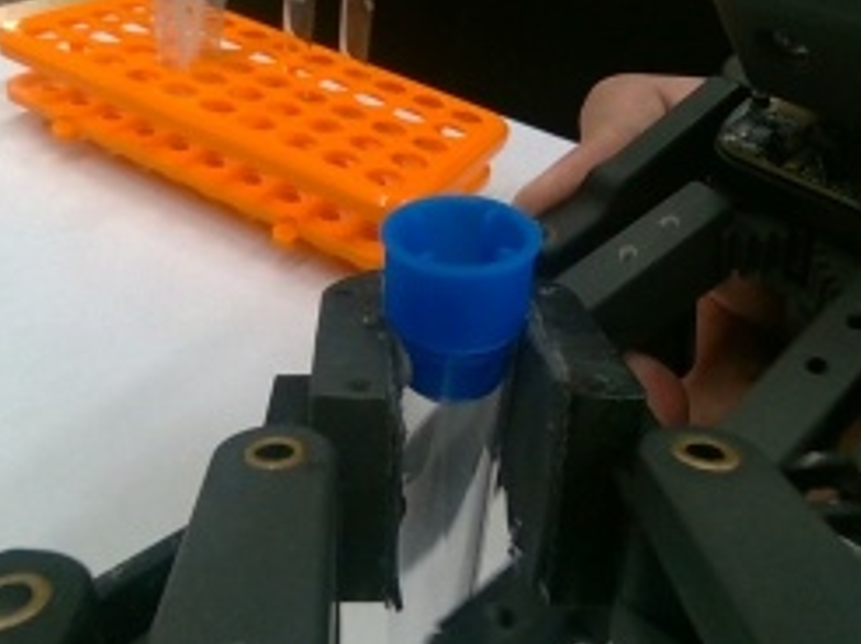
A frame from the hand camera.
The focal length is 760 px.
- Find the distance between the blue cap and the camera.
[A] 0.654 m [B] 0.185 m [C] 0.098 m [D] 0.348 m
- C
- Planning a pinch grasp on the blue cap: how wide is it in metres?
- 0.017 m
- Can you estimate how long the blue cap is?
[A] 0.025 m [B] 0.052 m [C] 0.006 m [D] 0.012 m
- A
